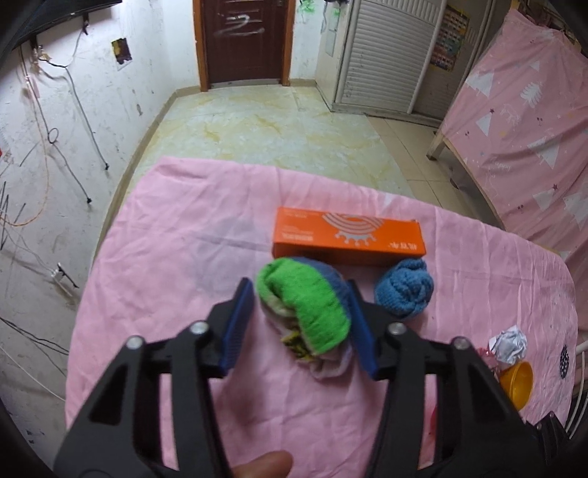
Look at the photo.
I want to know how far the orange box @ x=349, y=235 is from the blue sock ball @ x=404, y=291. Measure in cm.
4.3 centimeters

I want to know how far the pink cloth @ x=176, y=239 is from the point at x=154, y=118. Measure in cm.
190.0 centimeters

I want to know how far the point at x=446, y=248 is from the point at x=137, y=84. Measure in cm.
184.4 centimeters

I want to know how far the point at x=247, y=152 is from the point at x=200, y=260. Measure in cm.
133.6 centimeters

